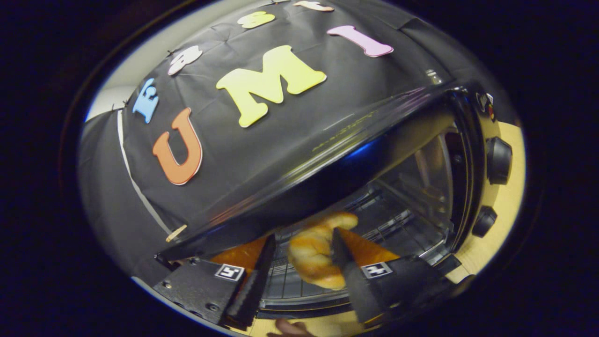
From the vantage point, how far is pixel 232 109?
1.450ft

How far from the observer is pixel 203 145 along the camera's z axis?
454 millimetres

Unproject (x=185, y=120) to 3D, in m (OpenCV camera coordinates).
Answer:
(-0.471, -0.242, 0.440)

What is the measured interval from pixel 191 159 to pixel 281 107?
397mm

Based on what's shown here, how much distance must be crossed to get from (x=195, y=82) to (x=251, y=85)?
307 millimetres

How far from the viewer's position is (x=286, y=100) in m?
0.43

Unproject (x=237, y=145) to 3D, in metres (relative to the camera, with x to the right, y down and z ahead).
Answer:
(-0.203, -0.100, 0.454)

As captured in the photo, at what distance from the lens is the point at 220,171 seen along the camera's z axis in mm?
454

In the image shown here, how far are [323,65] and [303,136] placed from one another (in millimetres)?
319

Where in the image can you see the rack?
[374,224]

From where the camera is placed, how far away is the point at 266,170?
456 millimetres

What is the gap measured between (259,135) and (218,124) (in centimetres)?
17.1

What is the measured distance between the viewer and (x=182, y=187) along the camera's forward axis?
0.45m

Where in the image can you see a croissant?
[314,252]

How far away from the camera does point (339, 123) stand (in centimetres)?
42.5

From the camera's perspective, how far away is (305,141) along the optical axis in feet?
1.46
